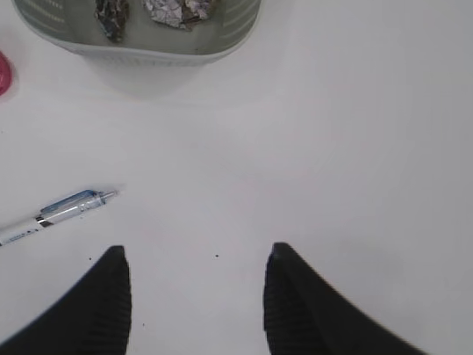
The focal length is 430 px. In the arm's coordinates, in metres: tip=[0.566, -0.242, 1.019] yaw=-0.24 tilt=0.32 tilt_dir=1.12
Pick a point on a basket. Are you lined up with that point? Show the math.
Basket: at (54, 2)
Going straight down, the gripper lands at: (171, 165)
Gap right in the picture ~ -0.084 m
Gap up in the picture ~ 0.123 m
Picture right, in the arm's axes = (cos(yaw), sin(yaw)) = (cos(-0.24), sin(-0.24)) = (0.971, -0.238)
Picture up, in the arm's axes = (-sin(yaw), cos(yaw)) = (0.238, 0.971)
Move = gap right * picture right + gap up * picture up = -0.084 * (0.971, -0.238) + 0.123 * (0.238, 0.971) = (-0.052, 0.139) m
New position = tip + move = (0.566, -0.242) + (-0.052, 0.139) = (0.514, -0.103) m
Distance to move = sqrt((-0.052)**2 + 0.139**2) = 0.148 m
Lined up (within 0.02 m)? 0.148 >= 0.02, so no
